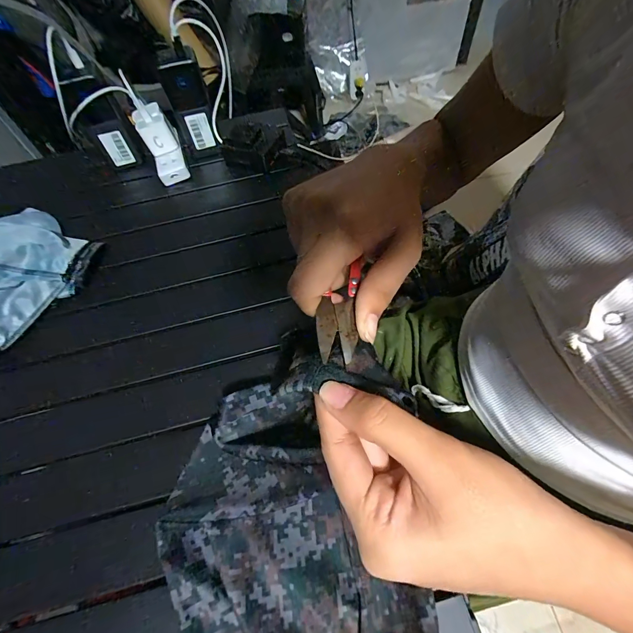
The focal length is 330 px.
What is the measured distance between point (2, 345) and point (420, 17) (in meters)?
1.609

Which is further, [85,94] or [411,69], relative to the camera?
[411,69]

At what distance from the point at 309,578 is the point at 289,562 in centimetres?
1.9

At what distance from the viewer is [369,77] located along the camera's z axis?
1310 mm

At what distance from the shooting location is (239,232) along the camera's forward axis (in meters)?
0.465

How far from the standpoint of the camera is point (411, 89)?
1.398 metres

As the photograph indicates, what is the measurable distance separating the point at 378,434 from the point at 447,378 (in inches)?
10.52

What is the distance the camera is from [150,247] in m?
0.451

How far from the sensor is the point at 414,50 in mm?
1323

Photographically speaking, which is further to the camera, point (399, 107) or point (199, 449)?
point (399, 107)

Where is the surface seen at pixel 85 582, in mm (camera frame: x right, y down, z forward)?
(-186, 215, 270)

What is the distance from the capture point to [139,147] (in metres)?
0.527

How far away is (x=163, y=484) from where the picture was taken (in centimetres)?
29.9

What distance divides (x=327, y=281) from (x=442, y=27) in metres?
1.635

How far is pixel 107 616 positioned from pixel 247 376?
21.2 cm

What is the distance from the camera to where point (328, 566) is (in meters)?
0.262

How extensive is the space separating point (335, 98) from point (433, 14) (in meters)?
0.439

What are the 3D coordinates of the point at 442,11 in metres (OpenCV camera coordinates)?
(0.469, -1.134, 1.242)

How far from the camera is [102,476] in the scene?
308 mm

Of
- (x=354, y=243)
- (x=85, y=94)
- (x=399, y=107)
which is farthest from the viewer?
(x=399, y=107)

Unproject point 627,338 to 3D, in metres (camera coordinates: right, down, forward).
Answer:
(0.162, 0.012, 0.174)

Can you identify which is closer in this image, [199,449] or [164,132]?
[199,449]

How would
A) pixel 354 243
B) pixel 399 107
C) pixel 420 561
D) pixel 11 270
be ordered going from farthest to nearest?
1. pixel 399 107
2. pixel 11 270
3. pixel 354 243
4. pixel 420 561
